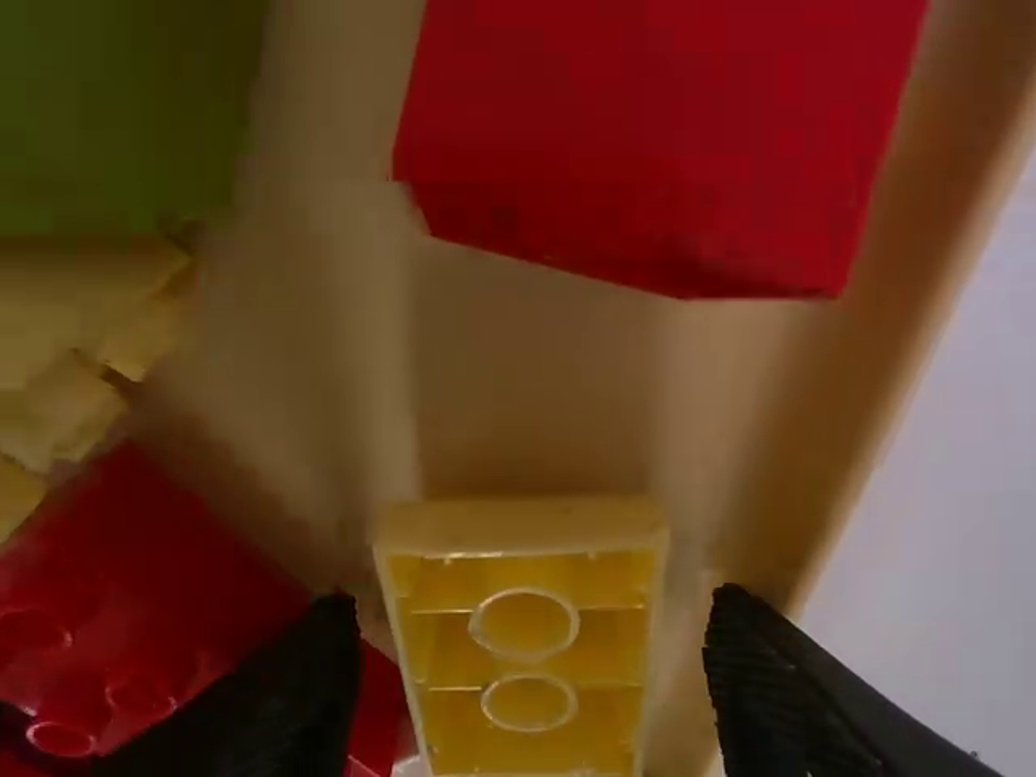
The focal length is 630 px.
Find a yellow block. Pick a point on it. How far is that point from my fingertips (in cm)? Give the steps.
Where the fingertips would meet: pixel (535, 624), depth ≈ 9.5 cm
Yellow block: pixel (526, 630), depth ≈ 9.3 cm
Ahead = object depth - fingertip depth = 9.3 - 9.5 = -0.2 cm
Right of the fingertips ≈ -0.1 cm
Down from the fingertips ≈ 0.0 cm
Distance = sqrt(ahead^2 + right^2 + down^2) = sqrt((-0.2)^2 + (-0.1)^2 + 0.0^2) = 0.2 cm
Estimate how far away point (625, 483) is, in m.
0.095
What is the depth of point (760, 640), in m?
0.074
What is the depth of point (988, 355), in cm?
8.4
